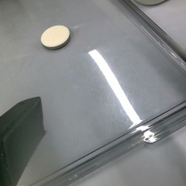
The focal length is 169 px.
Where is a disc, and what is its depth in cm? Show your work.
Pixel: (56, 36)
Edges: (42, 44), (69, 30)
Size in pixels = sqrt((69 - 42)^2 + (44 - 30)^2) = 30 px
Actual size: about 3.5 cm
Distance = focal length * actual size / size in pixels = 169 * 3.5 / 30 = 19.7 cm
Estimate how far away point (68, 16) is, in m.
0.218
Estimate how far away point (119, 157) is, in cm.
12.5
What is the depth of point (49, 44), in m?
0.190
